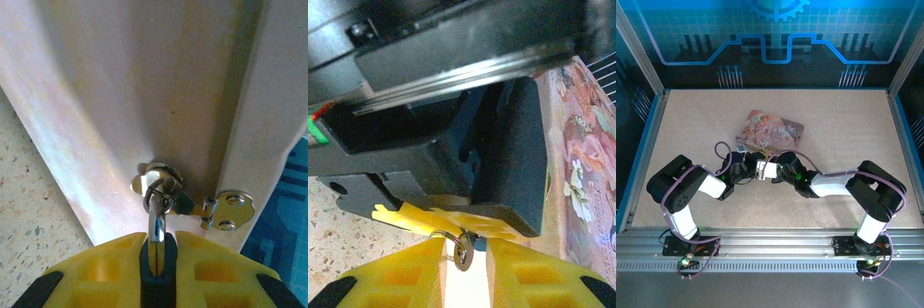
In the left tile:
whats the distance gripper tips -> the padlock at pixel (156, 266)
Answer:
1.1in
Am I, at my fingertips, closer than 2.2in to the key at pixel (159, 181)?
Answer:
yes
